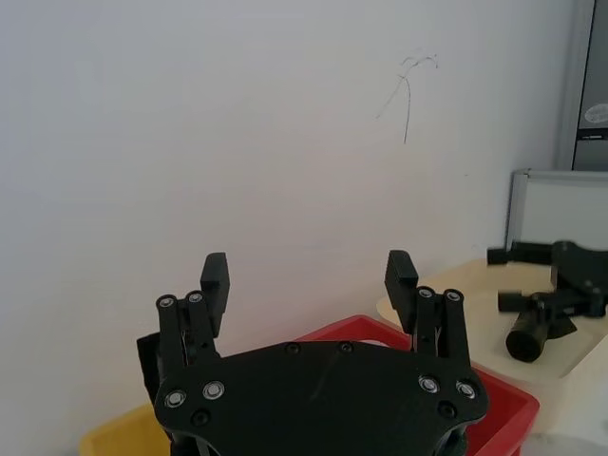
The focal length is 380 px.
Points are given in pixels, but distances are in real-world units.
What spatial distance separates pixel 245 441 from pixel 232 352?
0.44 meters

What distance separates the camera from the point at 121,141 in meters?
0.38

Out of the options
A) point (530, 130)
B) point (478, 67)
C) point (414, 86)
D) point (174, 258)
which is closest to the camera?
point (174, 258)

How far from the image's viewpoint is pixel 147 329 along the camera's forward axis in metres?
0.43

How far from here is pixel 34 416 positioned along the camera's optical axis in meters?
0.37

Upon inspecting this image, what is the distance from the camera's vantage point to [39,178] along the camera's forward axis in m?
0.34

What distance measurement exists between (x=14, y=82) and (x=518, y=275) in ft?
2.55

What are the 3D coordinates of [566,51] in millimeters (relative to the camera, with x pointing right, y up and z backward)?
(696, 480, -985)

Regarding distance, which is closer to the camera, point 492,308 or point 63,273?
point 63,273

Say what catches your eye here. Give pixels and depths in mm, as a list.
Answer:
- black cylinder [527, 332]: 516 mm

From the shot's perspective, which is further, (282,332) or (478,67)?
(478,67)

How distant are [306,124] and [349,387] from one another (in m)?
0.46

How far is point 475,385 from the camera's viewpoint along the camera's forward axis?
0.337 feet

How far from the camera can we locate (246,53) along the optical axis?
17.67 inches

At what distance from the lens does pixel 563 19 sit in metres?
0.94

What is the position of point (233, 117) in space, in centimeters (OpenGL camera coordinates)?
(-8.6, 13.9, -45.2)

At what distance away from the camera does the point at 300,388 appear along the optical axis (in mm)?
100

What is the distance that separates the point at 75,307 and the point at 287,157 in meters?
0.30
